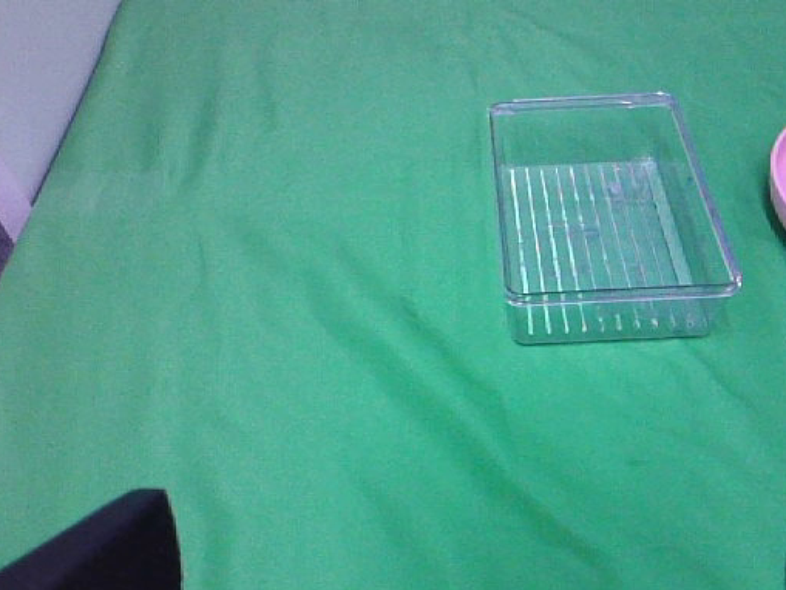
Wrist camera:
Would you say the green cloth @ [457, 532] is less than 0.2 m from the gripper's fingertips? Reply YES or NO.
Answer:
NO
